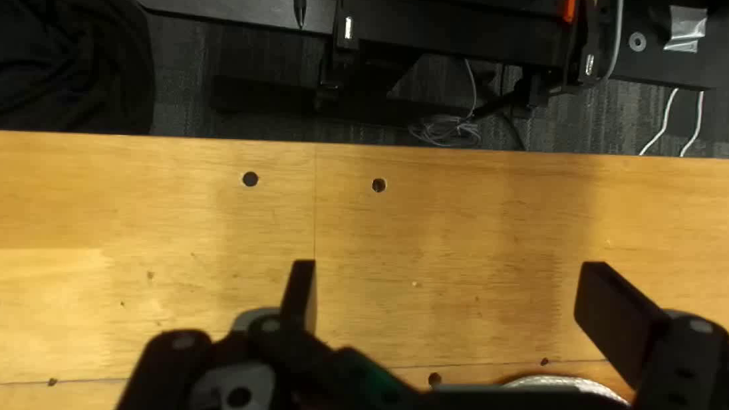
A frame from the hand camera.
Depth-wise, of the spot at (726, 14) and the spot at (427, 150), the nearer is the spot at (427, 150).
The direct distance between the spot at (219, 173) and the spot at (508, 299) works out to 203 mm.
The distance of the spot at (110, 34) from the spot at (427, 150) is about 1057 mm.
The straight-line distance between the spot at (458, 204) and the spot at (726, 14) is 424 mm.
For the spot at (458, 204) versus the spot at (171, 87), closer to the camera is the spot at (458, 204).
Between the spot at (508, 299) and the spot at (110, 34), the one that lies farther from the camera is the spot at (110, 34).
From the lens, the spot at (219, 173) is about 293 mm away.
